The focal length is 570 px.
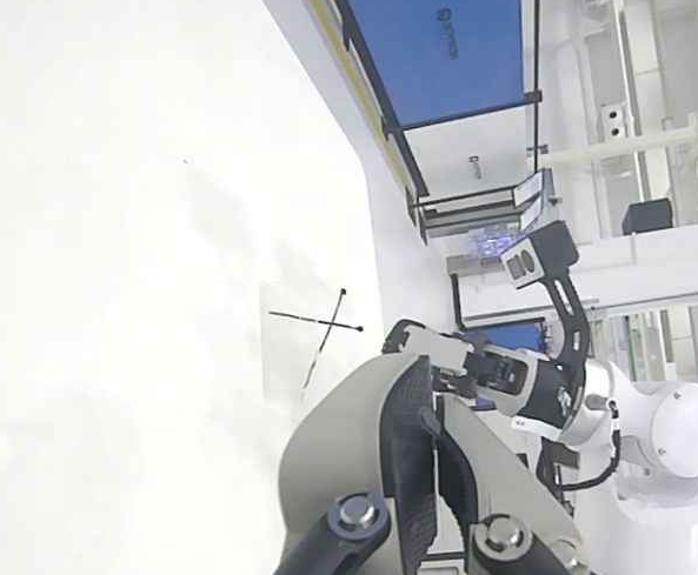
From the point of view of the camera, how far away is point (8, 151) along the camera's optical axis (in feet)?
0.819

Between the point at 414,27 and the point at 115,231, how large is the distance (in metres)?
2.808

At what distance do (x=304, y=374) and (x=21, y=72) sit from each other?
0.917 feet

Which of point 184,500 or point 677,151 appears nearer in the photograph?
point 184,500

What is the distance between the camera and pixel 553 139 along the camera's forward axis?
15.890 feet

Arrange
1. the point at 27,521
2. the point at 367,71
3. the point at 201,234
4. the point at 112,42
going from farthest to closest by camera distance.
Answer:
the point at 367,71
the point at 201,234
the point at 112,42
the point at 27,521

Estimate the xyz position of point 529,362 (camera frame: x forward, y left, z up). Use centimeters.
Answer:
(36.5, -13.0, -5.3)

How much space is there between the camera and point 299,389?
456 millimetres

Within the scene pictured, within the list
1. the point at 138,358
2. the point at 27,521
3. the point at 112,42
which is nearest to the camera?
the point at 27,521

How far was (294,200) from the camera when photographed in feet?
1.737

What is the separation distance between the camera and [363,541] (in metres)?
0.081

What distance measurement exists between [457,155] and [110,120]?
3744 millimetres

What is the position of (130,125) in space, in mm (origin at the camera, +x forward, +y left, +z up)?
(328, 114, 82)

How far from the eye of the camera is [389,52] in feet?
9.659

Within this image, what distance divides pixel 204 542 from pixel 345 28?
2.825 metres

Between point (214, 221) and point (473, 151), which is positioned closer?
point (214, 221)

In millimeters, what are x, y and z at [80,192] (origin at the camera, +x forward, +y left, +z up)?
(281, 121, 40)

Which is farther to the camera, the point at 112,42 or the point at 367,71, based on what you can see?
the point at 367,71

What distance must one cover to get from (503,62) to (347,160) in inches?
105.91

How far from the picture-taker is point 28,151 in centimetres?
25.9

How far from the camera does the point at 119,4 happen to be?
34.2cm

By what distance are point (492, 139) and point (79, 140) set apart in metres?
3.705

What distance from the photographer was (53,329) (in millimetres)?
244
